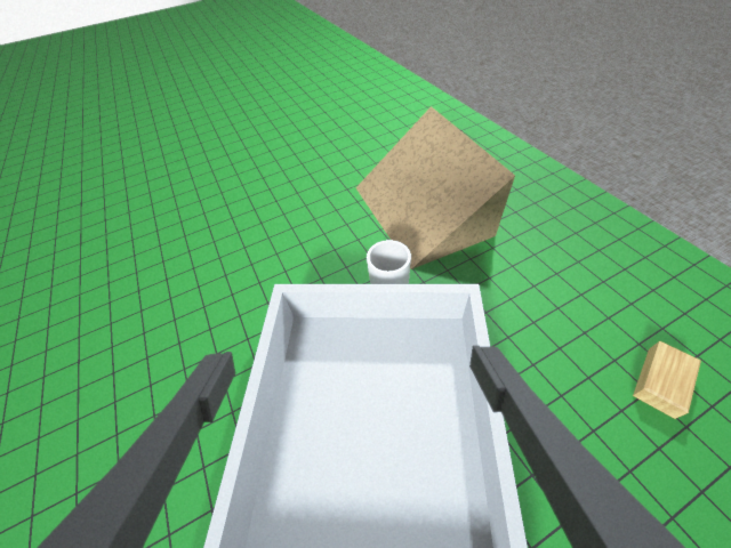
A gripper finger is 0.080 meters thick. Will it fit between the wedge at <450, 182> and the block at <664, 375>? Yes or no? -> Yes.
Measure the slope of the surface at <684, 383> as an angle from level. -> 0°.
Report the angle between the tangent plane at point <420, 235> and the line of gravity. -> 53°.
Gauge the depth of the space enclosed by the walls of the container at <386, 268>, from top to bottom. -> 0.032 meters.
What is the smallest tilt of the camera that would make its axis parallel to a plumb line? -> 38°.
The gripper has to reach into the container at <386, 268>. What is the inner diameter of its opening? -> 0.030 meters.
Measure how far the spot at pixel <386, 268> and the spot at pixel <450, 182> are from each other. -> 0.096 meters.
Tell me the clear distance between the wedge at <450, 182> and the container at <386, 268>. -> 0.011 meters.
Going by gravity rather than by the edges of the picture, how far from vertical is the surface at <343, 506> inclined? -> 90°.
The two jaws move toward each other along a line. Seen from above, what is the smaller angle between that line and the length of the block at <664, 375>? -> 49°.
